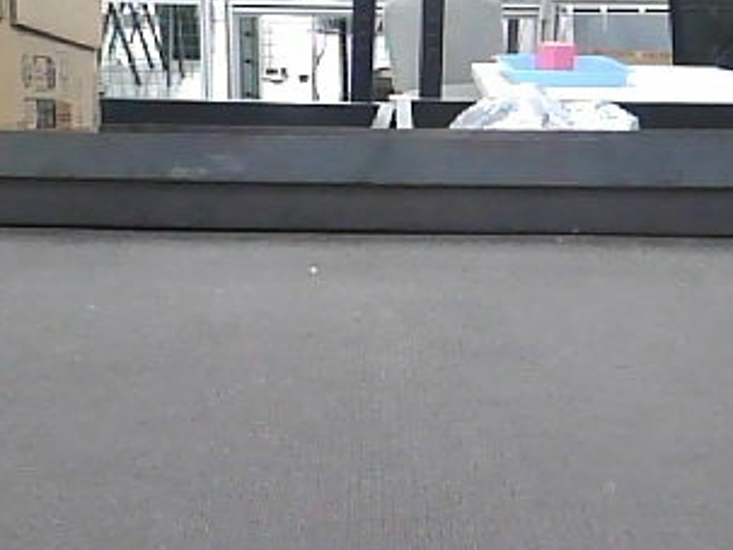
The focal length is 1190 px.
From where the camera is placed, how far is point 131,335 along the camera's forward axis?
0.710m

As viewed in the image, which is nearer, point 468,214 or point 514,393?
point 514,393

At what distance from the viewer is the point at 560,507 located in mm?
503

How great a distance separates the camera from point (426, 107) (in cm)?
185.5

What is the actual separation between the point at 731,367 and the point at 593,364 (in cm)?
7.7

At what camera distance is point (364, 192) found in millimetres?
947

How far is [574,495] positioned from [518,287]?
310mm

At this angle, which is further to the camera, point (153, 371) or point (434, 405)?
point (153, 371)

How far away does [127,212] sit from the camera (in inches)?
37.79

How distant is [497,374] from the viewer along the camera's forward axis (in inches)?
25.60

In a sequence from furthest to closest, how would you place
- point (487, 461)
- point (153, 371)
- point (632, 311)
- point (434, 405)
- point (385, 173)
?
point (385, 173)
point (632, 311)
point (153, 371)
point (434, 405)
point (487, 461)

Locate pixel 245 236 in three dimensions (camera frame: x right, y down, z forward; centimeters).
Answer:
(-9.5, -3.0, 94.0)

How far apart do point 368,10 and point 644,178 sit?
1.064 metres

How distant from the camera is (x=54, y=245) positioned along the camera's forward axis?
0.912 m

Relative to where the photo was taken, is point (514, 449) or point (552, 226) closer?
point (514, 449)

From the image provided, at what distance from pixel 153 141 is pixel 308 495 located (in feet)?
1.653

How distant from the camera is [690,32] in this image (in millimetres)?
3011

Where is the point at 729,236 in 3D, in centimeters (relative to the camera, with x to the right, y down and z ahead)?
(28.4, -3.0, 94.5)

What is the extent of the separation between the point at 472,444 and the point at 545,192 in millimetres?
418

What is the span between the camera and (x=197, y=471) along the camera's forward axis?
533mm

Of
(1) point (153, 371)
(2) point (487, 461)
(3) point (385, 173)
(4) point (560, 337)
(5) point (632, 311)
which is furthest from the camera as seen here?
(3) point (385, 173)

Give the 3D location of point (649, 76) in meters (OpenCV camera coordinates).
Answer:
(0.542, -0.379, 2.334)

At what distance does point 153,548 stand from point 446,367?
9.51 inches
